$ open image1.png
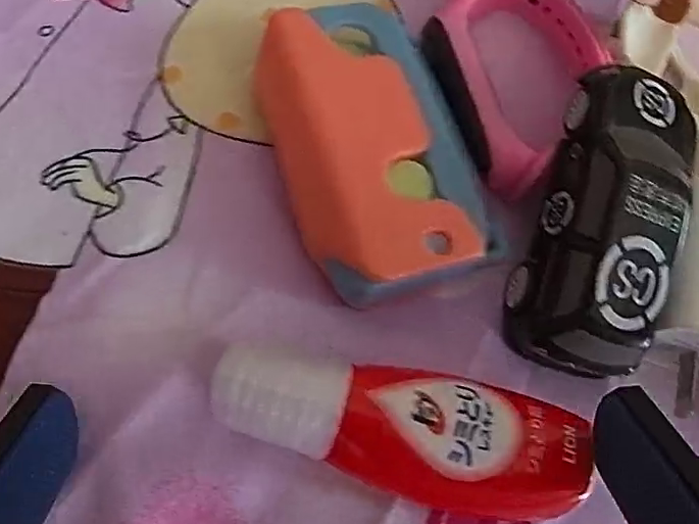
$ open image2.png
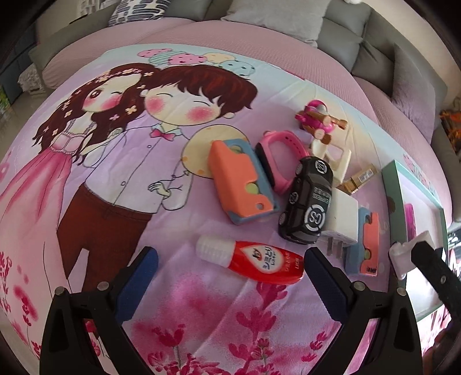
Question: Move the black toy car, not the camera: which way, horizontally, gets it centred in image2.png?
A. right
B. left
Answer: B. left

